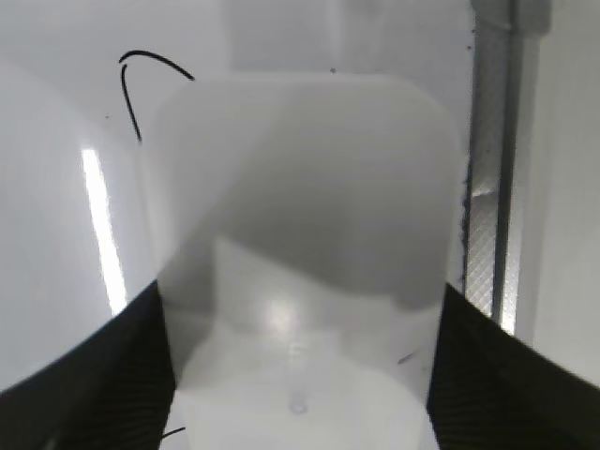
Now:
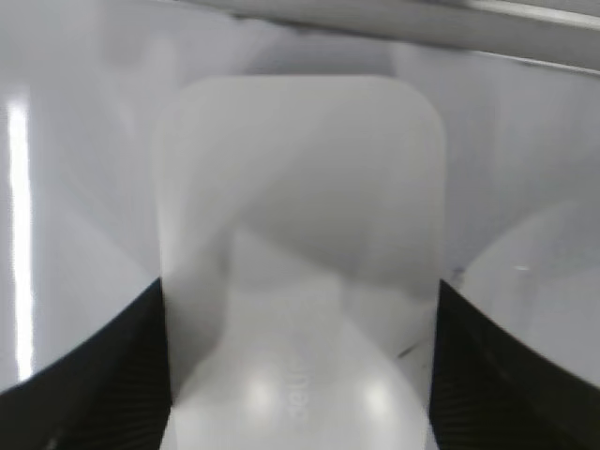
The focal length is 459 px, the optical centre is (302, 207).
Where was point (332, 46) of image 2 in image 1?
out of view
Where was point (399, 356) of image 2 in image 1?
moved
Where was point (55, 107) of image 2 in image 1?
out of view
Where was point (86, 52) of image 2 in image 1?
out of view
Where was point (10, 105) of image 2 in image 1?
out of view
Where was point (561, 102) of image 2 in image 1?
out of view
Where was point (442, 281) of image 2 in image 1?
on the gripper
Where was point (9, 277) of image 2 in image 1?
out of view
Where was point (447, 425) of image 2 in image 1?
on the gripper
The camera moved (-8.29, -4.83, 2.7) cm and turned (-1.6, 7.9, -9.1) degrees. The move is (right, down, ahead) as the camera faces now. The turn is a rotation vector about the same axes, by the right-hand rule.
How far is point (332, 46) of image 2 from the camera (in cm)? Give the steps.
Same point in image 1: out of view, so can't triangulate
Estimated depth: about 10.9 cm
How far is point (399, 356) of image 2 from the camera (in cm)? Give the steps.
Same point in image 1: it moved, so can't triangulate
Estimated depth: about 10.5 cm
